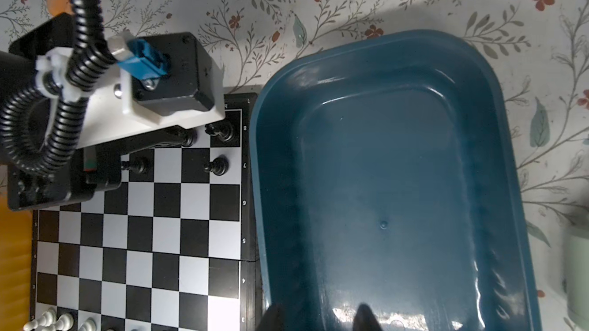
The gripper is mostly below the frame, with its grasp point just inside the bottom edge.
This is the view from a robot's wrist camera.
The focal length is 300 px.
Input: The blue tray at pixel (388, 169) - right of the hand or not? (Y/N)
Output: Y.
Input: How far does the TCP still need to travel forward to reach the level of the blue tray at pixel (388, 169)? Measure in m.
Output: 0.153 metres.
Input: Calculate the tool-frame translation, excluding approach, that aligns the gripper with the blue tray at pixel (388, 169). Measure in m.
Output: 0.059 metres right, then 0.036 metres down.
